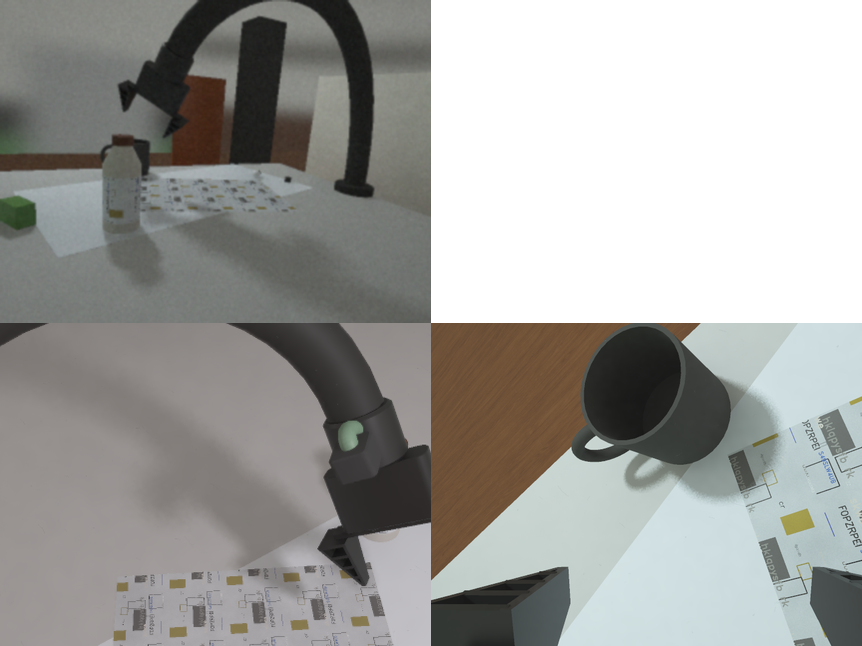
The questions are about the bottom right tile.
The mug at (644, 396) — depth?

311 mm

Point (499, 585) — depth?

111 mm

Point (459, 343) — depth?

1943 mm

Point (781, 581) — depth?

250 mm

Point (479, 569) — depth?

413 mm

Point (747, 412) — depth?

275 mm

